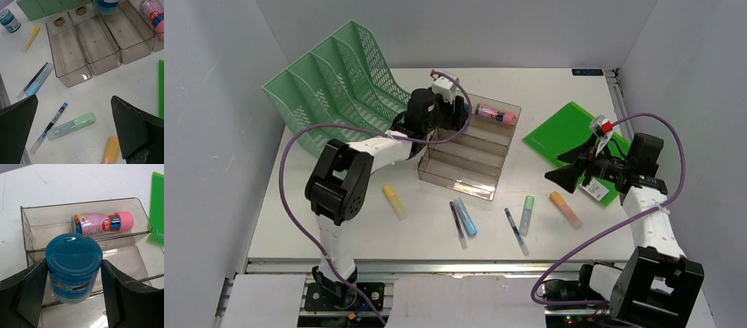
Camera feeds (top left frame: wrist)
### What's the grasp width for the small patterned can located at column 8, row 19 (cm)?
6.2 cm

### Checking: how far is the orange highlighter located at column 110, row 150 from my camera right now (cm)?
25.1 cm

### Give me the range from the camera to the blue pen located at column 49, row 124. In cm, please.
32.6 cm

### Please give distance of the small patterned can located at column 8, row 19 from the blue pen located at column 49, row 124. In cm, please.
47.0 cm

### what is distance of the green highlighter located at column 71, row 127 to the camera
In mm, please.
299 mm

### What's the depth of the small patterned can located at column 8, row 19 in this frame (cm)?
53.6 cm

